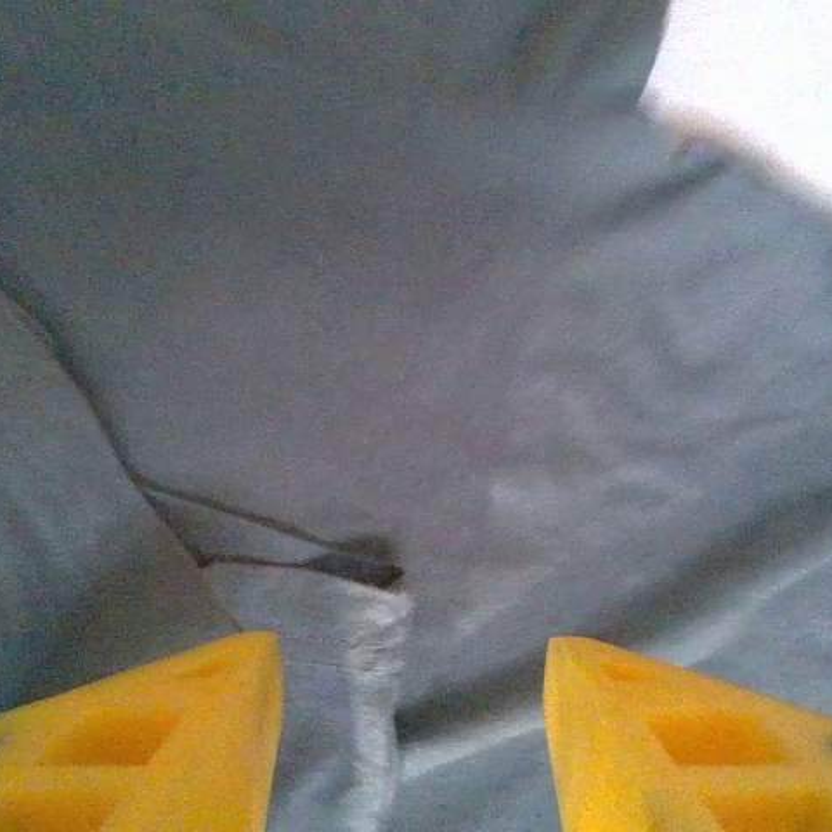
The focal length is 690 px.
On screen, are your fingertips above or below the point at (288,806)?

In the image, the fingertips are above the point at (288,806).

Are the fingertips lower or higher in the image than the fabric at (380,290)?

The fingertips are lower in the image.

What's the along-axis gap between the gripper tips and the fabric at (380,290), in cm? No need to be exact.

About 10 centimeters along the axis.

